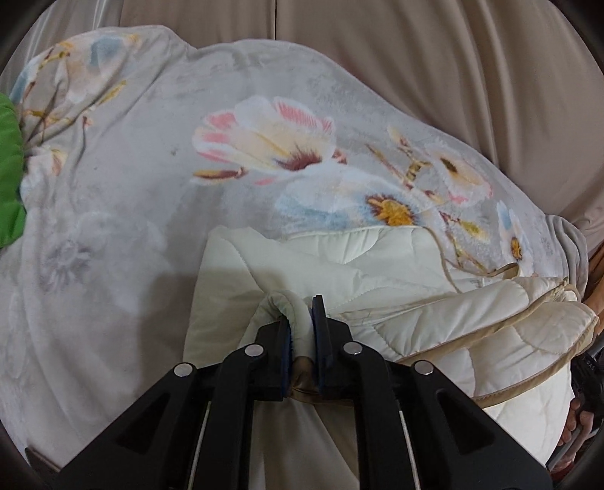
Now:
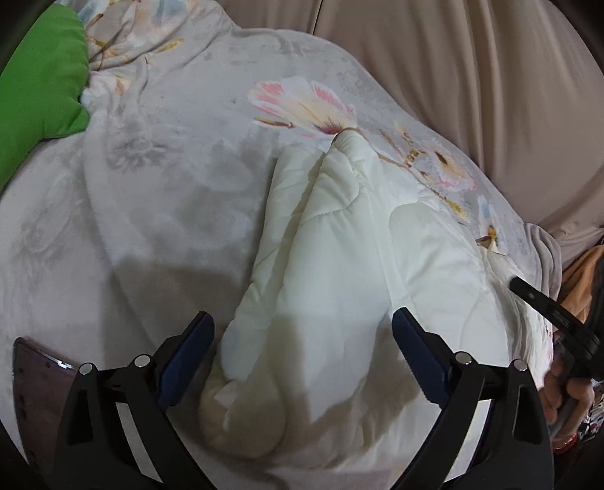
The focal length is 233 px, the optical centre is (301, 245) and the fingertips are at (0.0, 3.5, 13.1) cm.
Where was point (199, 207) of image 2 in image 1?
[120, 341]
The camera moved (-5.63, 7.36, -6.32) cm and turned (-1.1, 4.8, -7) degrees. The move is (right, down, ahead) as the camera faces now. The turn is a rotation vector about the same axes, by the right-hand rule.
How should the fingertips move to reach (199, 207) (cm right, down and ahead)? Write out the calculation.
Same point in image 1: (120, 341)
Lens distortion: too large to triangulate
Estimated depth ≈ 15.9 cm
Right of the camera ≈ -7.6 cm
Down from the camera ≈ -2.8 cm
From the fingertips = (right, down, depth) - fingertips = (-7.6, -2.8, 15.9) - (0.0, 3.5, 13.1) = (-7.6, -6.3, 2.8) cm
Between the fingers? no
